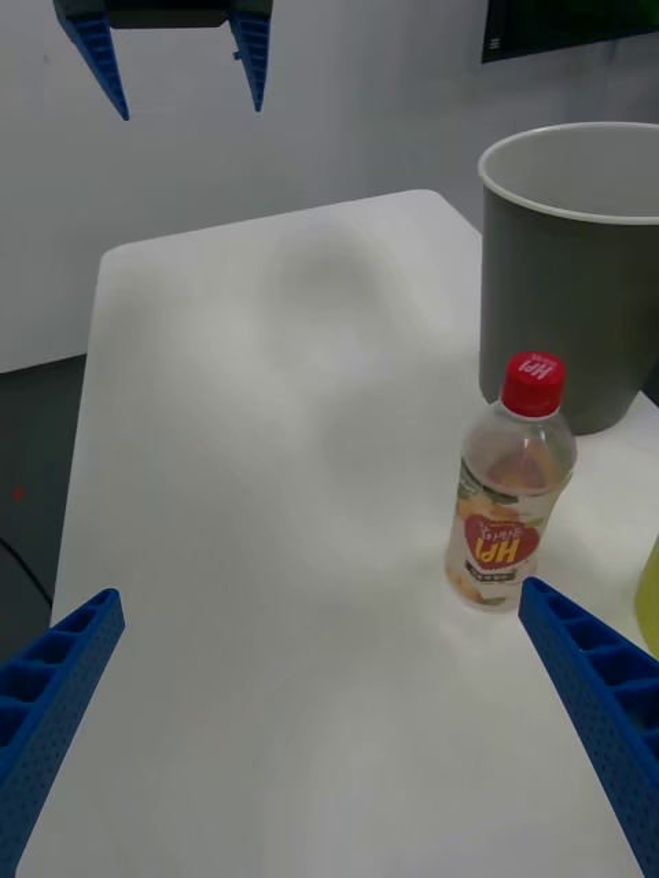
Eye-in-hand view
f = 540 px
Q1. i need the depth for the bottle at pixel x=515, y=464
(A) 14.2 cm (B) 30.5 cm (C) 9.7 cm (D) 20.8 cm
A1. B

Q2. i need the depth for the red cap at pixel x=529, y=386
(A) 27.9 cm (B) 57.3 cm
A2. A

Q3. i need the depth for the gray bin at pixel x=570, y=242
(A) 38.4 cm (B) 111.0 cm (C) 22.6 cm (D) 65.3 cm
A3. A

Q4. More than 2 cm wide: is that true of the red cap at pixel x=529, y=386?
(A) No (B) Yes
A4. B

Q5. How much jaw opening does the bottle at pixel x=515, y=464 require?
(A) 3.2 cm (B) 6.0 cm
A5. B

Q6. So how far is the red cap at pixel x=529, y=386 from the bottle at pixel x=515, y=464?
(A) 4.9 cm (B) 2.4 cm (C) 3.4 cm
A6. A

